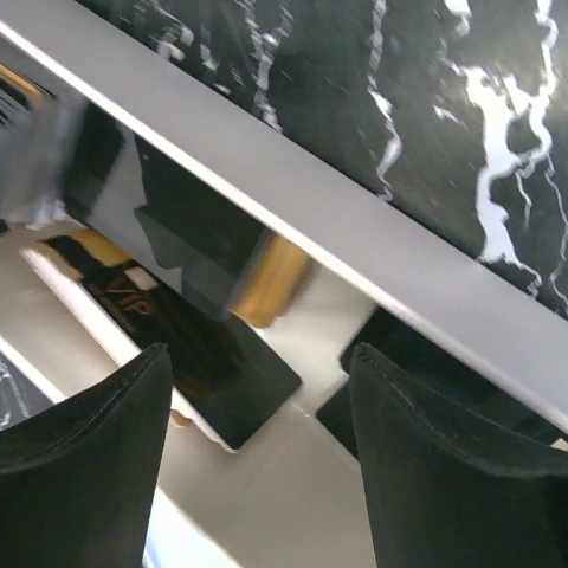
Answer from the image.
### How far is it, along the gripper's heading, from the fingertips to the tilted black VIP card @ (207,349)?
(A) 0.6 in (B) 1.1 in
(B) 1.1 in

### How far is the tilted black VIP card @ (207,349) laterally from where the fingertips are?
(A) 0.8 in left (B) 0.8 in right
(A) 0.8 in left

